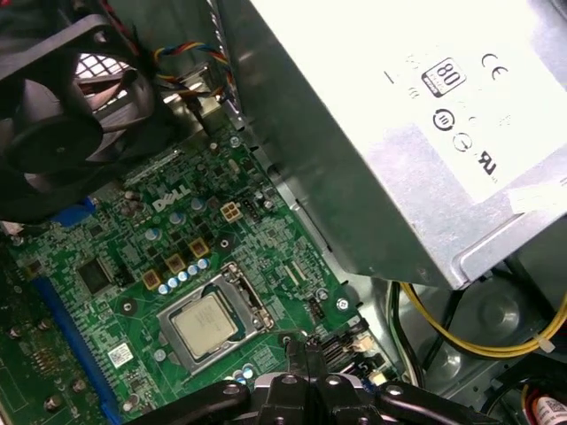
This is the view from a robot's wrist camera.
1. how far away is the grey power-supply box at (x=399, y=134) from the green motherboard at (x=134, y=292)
200 mm
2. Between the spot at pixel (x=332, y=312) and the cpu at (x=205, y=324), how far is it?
83 mm
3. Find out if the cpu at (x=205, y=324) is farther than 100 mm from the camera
Yes
